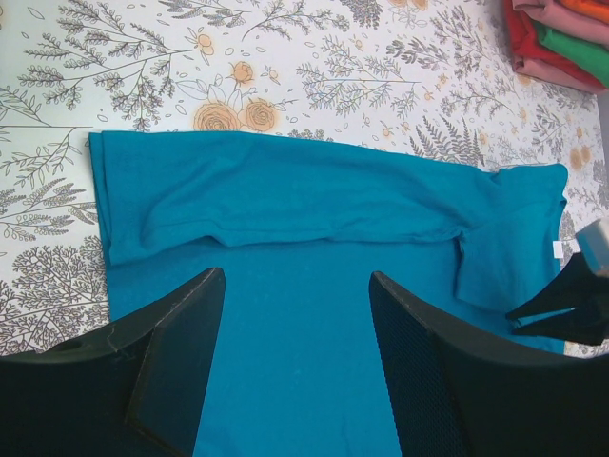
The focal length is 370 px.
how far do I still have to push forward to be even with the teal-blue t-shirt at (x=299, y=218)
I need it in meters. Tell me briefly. It's 0.136 m.
